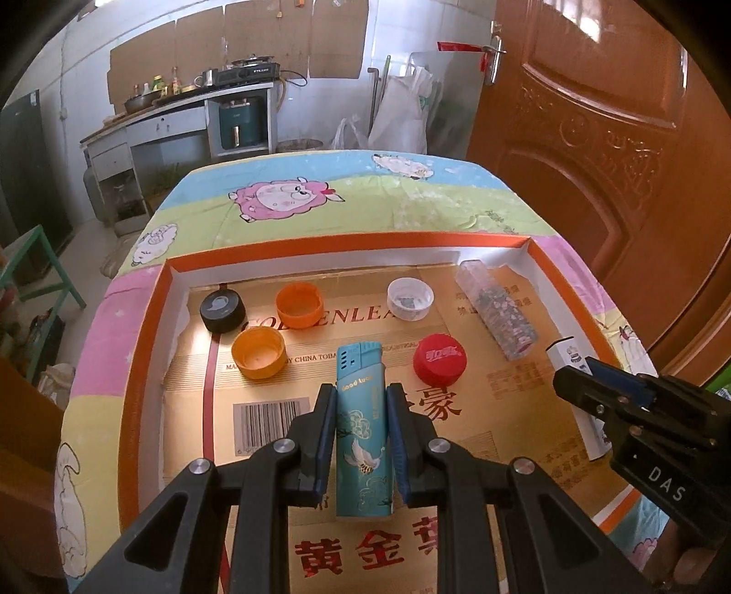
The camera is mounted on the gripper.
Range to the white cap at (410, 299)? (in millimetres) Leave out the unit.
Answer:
179
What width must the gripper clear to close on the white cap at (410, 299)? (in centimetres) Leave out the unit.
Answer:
3.0
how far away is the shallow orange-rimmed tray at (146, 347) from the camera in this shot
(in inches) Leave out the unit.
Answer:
4.9
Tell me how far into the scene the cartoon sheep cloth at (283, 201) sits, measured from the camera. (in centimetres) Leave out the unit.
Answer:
28.0
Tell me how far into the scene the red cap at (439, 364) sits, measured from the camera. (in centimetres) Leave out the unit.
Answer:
14.5
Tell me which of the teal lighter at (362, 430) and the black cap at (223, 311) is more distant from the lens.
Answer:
black cap
